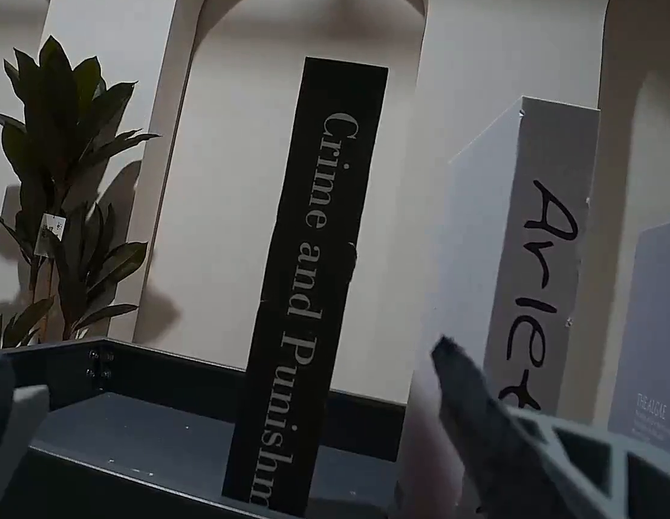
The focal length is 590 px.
1. I need to know: is the spot at pixel (318,513) over 3 feet from the camera?
no
2. I want to know how far the spot at pixel (204,290) is from the camera. [feet] Digits only.
6.3
3. Estimate the distance from the camera to the spot at pixel (268,480). [feet] Digits only.
0.9
4. The spot at pixel (414,441) or the spot at pixel (8,35): which one is nearer the camera?
spot at pixel (414,441)
5. From the camera, how far is the spot at pixel (373,278) (feet)? Digits only.
6.0
6. Can you tell how far the spot at pixel (328,24) is from the camera (feet)? Digits only.
6.4
